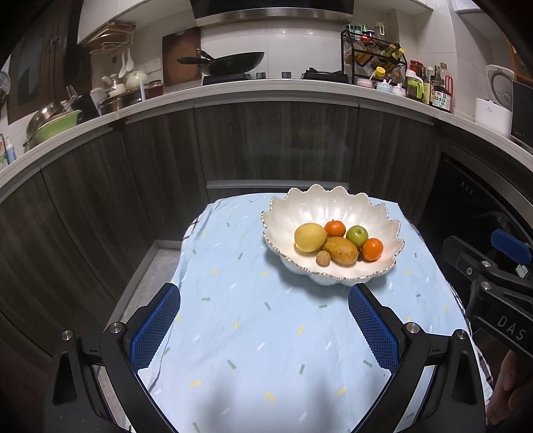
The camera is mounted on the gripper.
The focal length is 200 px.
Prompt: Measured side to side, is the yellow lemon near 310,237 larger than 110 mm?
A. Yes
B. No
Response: B.

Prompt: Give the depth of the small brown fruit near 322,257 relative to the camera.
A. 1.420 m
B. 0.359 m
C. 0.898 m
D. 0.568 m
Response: B.

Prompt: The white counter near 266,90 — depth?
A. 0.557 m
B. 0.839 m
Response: A.

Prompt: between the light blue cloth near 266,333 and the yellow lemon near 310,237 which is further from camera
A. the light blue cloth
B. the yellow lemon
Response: B.

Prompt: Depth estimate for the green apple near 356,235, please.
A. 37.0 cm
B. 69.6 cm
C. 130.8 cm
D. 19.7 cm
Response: A.

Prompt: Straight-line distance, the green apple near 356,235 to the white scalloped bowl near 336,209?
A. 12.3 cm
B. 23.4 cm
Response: A.

